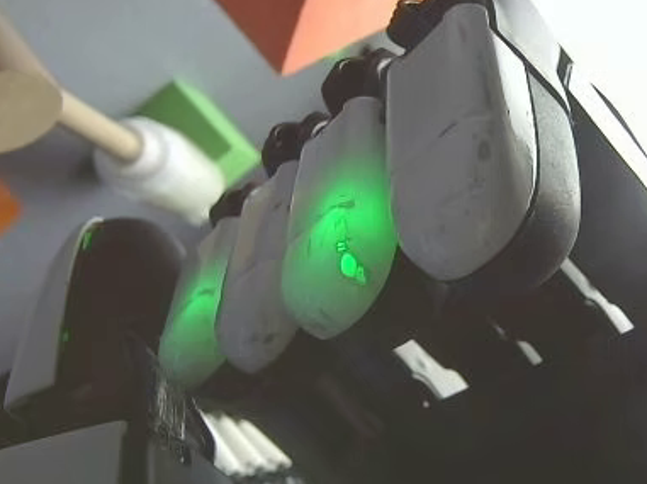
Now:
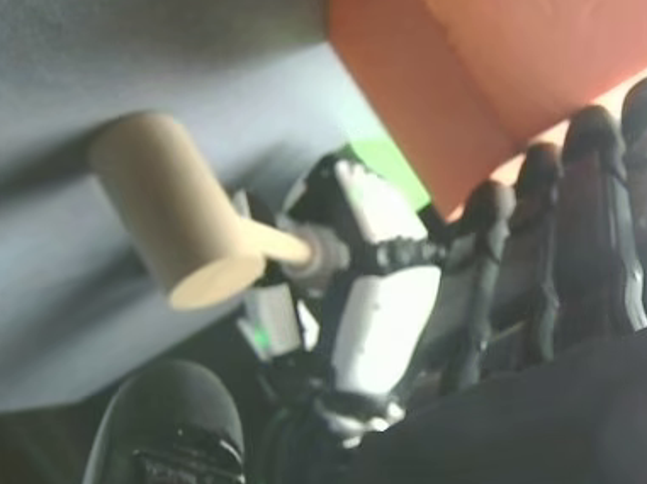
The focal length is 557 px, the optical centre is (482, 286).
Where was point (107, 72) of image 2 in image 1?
out of view
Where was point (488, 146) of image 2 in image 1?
out of view
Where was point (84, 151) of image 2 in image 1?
out of view
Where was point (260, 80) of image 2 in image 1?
out of view
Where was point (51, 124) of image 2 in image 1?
out of view
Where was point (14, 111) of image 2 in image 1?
out of view
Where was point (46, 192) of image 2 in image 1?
out of view
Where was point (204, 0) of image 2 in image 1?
out of view
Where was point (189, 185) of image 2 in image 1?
out of view
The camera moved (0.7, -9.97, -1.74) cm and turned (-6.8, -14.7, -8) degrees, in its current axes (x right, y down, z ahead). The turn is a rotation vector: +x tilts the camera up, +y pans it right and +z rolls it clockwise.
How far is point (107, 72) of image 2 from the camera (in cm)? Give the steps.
In image 1: out of view, so can't triangulate
Depth by eye ~ 18.8 cm
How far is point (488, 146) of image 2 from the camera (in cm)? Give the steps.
In image 1: out of view, so can't triangulate
Depth by eye ~ 18.9 cm
